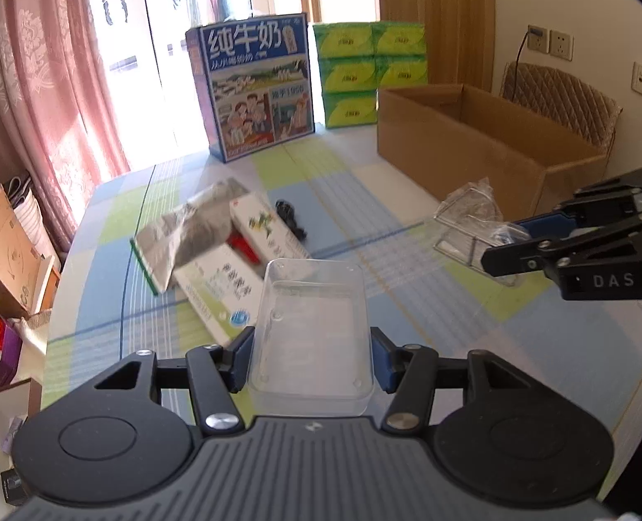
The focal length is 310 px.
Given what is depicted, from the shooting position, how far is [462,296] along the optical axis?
29.7cm

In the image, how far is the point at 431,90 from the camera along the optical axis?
48.4cm

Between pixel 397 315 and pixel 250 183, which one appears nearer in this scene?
pixel 397 315

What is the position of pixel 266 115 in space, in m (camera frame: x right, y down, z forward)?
(-0.107, -0.287, 0.558)

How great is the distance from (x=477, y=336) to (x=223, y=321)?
0.236 m

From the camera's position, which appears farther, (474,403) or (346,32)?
(346,32)

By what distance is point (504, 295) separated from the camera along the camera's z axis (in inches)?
11.43

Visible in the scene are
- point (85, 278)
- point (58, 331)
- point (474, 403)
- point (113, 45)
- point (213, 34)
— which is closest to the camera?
point (474, 403)

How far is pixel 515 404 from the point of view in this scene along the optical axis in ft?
0.191

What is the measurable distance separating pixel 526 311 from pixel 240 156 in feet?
1.805

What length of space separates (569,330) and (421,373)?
11.39 inches

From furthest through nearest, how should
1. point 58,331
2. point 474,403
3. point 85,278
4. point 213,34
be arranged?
point 213,34 > point 85,278 > point 58,331 > point 474,403

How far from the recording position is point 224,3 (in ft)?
4.654

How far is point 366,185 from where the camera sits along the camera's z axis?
46.7cm

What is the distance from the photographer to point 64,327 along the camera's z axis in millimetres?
284

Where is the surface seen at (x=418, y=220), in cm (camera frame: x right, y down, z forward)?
(13.1, -5.4, 39.8)

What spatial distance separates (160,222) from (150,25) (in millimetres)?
1463

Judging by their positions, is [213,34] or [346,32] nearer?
[213,34]

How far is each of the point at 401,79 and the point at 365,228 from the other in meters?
0.452

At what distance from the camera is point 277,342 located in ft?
0.449

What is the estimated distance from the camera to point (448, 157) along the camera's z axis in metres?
0.367

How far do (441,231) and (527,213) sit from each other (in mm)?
153

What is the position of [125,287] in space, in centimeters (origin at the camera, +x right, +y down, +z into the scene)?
(-24.7, 3.5, 33.3)
